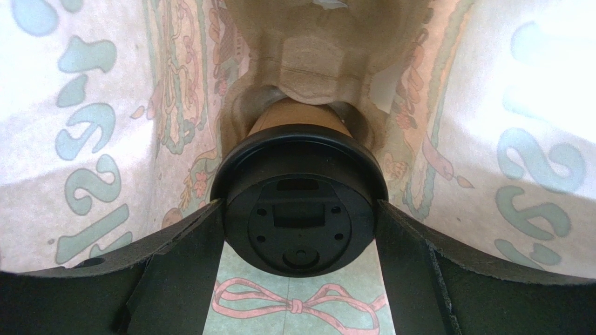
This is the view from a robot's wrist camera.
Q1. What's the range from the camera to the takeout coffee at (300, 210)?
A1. about 13.3 centimetres

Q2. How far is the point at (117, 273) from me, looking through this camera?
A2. about 6.2 centimetres

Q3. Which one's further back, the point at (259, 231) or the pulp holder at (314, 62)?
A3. the pulp holder at (314, 62)

